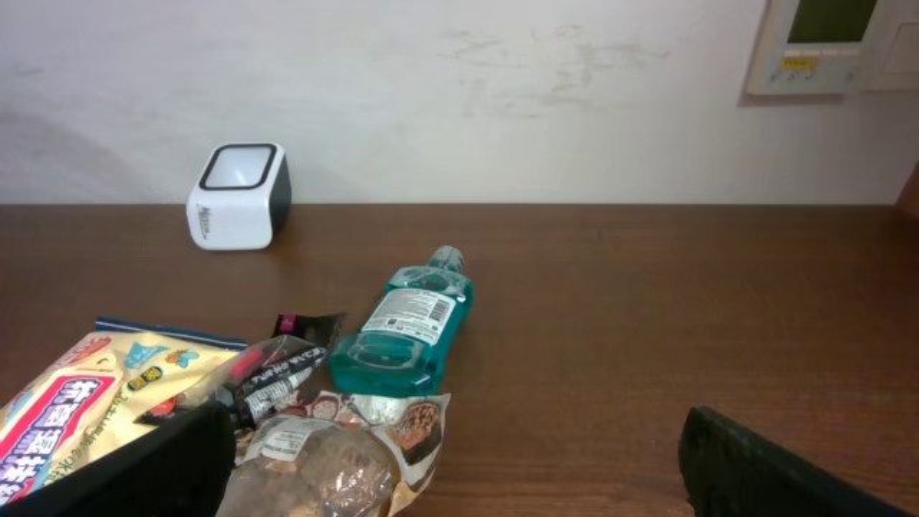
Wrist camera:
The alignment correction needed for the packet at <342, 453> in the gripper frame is 0.061 meters to the left and 0.126 meters down.
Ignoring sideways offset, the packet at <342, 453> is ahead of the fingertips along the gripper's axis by 0.109 meters.
